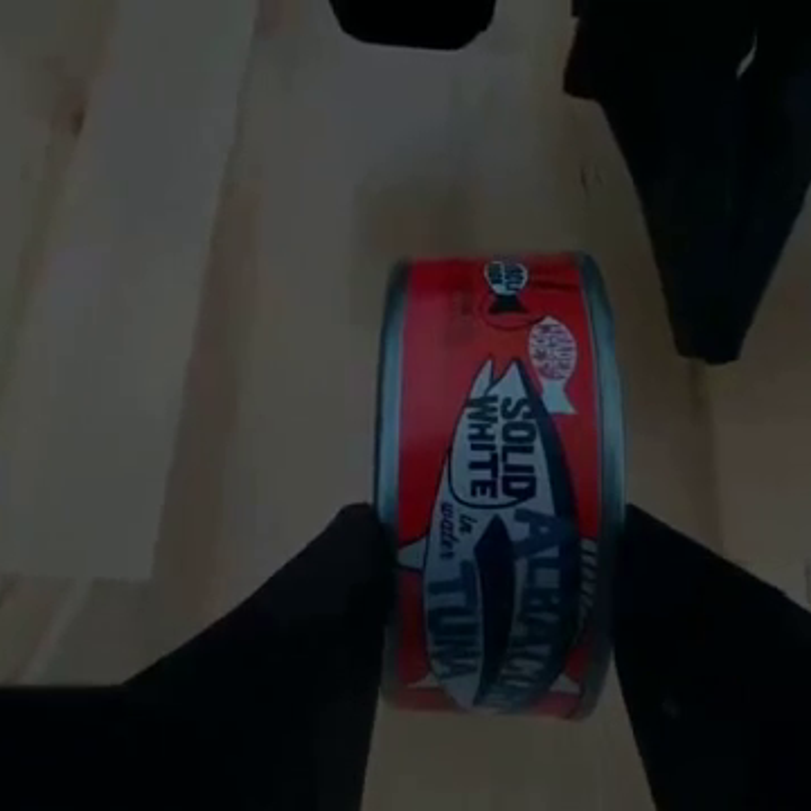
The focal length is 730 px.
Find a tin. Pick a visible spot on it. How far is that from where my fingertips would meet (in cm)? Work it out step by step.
Where the fingertips would meet: at (490, 534), depth ~ 10.9 cm
Tin: at (498, 503), depth ~ 9.6 cm
Forward = object depth - fingertip depth = 9.6 - 10.9 = -1.3 cm
Right of the fingertips ~ 0.0 cm
Down from the fingertips ~ -0.6 cm
Total distance = sqrt(forward**2 + right**2 + down**2) = sqrt((-1.3)**2 + 0.0**2 + (-0.6)**2) = 1.4 cm
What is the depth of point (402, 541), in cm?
9.7
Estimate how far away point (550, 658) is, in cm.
9.9
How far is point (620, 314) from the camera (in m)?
0.204
